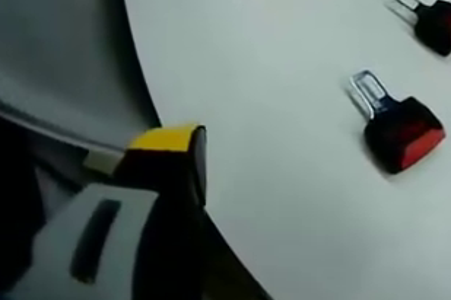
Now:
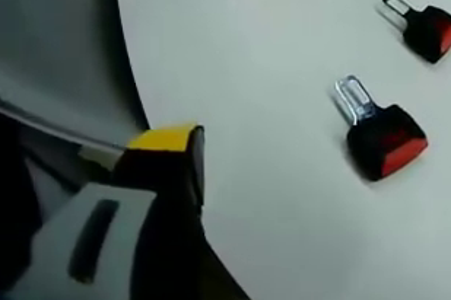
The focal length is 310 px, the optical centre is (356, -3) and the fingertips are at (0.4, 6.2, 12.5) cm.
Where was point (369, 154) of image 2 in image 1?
[388, 148]
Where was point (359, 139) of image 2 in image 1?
[377, 132]
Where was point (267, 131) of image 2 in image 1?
[282, 129]
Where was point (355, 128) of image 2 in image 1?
[372, 122]
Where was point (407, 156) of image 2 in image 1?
[426, 147]
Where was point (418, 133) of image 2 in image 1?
[435, 124]
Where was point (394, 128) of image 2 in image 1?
[412, 120]
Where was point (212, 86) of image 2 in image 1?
[222, 85]
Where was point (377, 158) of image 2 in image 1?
[396, 150]
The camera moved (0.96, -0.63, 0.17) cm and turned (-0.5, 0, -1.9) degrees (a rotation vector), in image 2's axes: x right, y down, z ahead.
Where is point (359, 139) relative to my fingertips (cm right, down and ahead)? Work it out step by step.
In image 1: (377, 132)
Lens distortion: too large to triangulate
Depth by eye ≈ 20.5 cm
Right of the camera ≈ 0.2 cm
Down from the camera ≈ 10.1 cm
Offset = (right, down, depth) − fingertips = (0.2, 10.1, 20.5) − (0.4, 6.2, 12.5) = (-0.2, 3.9, 8.0) cm
Between the fingers? no
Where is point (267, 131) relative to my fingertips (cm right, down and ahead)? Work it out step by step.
In image 1: (282, 129)
Lens distortion: too large to triangulate
Depth by eye ≈ 21.4 cm
Right of the camera ≈ -6.8 cm
Down from the camera ≈ 10.3 cm
Offset = (right, down, depth) − fingertips = (-6.8, 10.3, 21.4) − (0.4, 6.2, 12.5) = (-7.2, 4.1, 8.9) cm
Between the fingers? no
